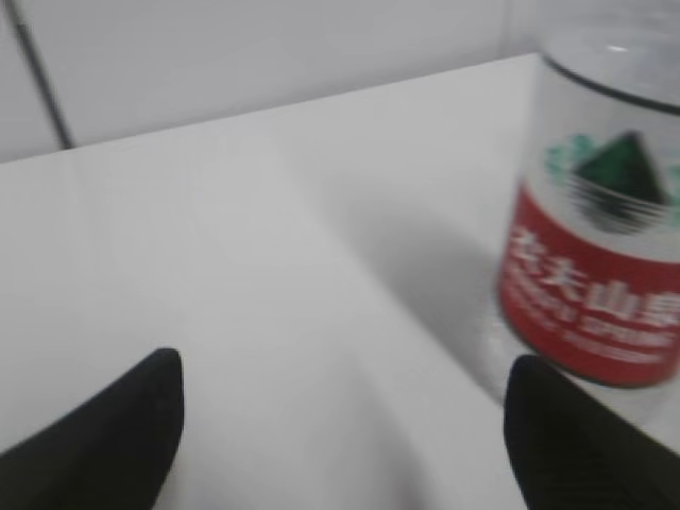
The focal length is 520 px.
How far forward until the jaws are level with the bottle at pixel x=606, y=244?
2.0 cm
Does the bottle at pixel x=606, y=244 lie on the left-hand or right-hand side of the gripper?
right
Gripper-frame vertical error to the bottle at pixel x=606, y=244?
2.5 cm up
